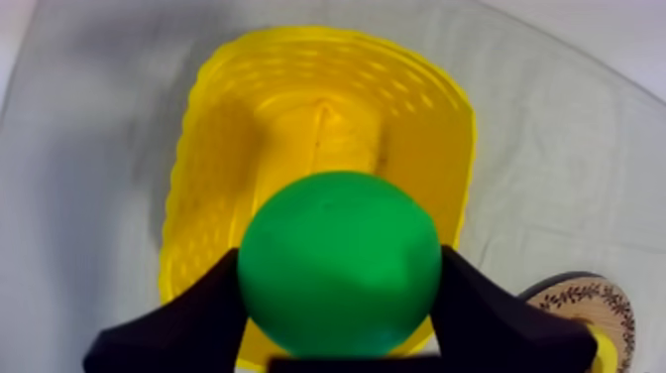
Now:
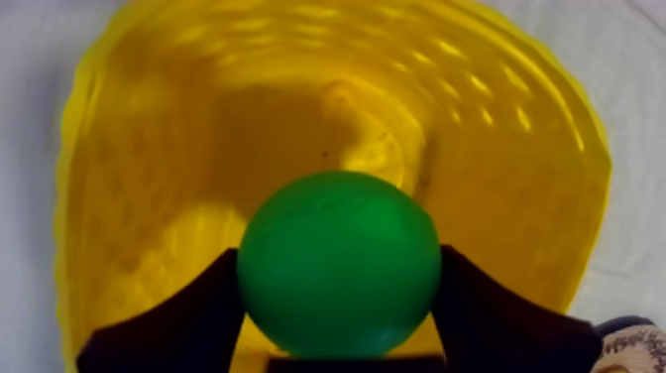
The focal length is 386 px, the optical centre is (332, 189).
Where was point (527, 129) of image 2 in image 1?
[431, 107]
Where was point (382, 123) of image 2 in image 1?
[351, 122]
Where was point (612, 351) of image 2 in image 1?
[569, 301]
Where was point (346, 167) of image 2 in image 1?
[331, 153]
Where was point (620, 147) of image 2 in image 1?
[537, 131]
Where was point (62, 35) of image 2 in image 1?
[147, 73]
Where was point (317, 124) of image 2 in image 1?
[312, 124]
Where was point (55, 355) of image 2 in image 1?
[117, 308]
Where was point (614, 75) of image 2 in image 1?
[523, 80]
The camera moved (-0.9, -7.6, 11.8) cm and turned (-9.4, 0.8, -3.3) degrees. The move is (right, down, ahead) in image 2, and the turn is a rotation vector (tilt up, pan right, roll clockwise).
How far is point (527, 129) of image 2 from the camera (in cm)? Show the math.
In image 1: (431, 107)
Lens distortion: too large to triangulate
Estimated depth ≈ 15.0 cm
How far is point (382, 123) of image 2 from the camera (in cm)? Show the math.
In image 1: (351, 122)
Lens distortion: small
Without the rotation = (351, 122) rotated by (9.4, -0.8, 3.3) degrees = (352, 55)
Parallax in y = 55 - 123 = -68 px
Pixels from centre = 55 - 189 = -134 px
Depth = (focal length × move down - pixels from centre × move ahead) / parallax = (386 × (-7.6) - (-134) × 11.8) / (-68) = (-2933.6 - (-1581.2)) / (-68) = -1352.4 / (-68) = 19.9 cm
